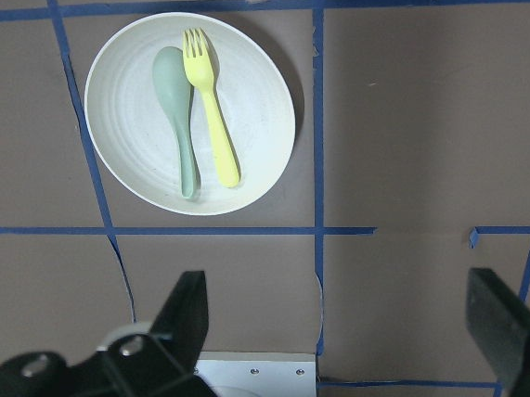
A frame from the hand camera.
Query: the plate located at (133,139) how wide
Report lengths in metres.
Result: The plate located at (133,139): about 0.196 metres.
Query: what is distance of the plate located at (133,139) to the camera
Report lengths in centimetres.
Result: It's 43.9 centimetres away.
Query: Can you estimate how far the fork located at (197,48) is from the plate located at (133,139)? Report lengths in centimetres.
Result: Straight line: 12.0 centimetres.
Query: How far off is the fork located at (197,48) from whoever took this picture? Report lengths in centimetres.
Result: Depth: 39.0 centimetres.
